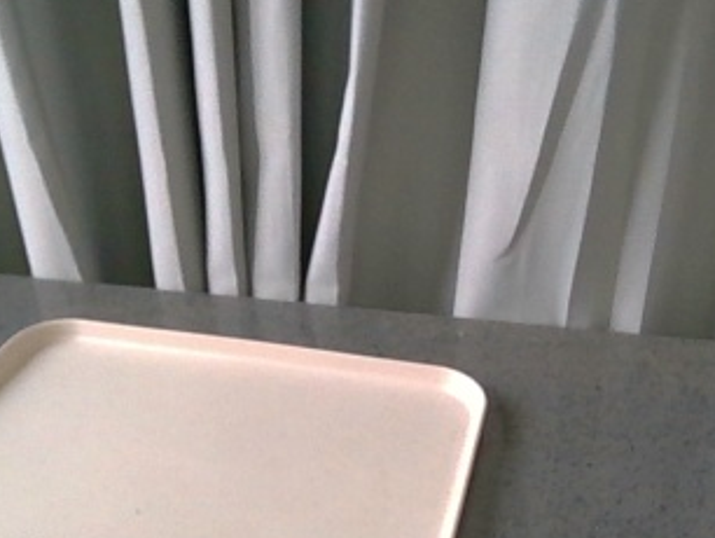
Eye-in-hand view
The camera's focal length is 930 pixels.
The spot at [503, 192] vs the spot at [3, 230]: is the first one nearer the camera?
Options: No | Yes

Yes

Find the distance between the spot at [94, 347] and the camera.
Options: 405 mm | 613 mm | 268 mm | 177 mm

613 mm

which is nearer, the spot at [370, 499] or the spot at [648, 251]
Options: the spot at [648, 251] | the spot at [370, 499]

the spot at [370, 499]

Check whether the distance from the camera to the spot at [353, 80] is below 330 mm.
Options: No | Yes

No

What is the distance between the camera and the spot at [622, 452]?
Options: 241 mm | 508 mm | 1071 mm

508 mm

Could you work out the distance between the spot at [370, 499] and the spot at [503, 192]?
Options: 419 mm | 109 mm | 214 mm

214 mm

